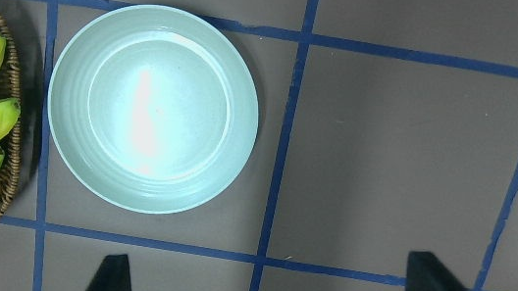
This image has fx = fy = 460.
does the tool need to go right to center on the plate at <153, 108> no
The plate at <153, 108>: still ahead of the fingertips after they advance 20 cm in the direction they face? yes
